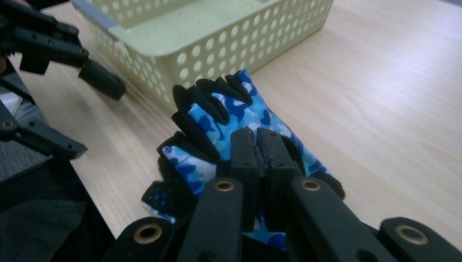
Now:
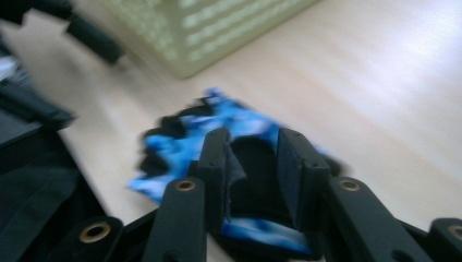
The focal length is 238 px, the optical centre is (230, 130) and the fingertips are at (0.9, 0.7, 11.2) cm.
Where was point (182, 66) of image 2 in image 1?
[175, 107]
